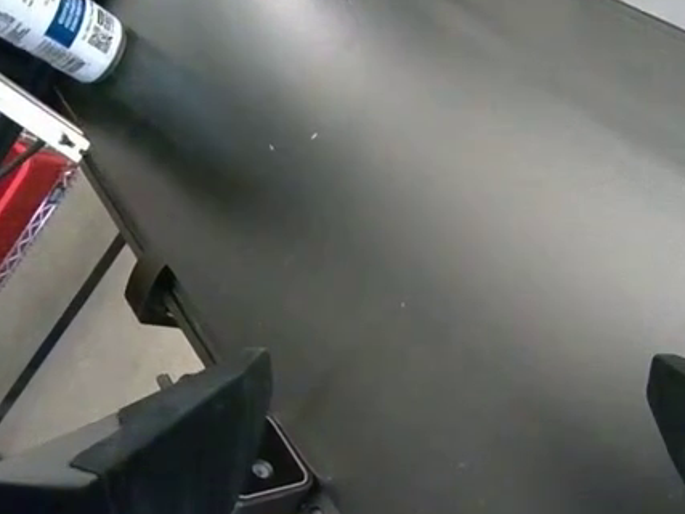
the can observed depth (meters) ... 0.36
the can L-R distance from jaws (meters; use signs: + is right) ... -0.27
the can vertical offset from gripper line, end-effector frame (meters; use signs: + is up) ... 0.10
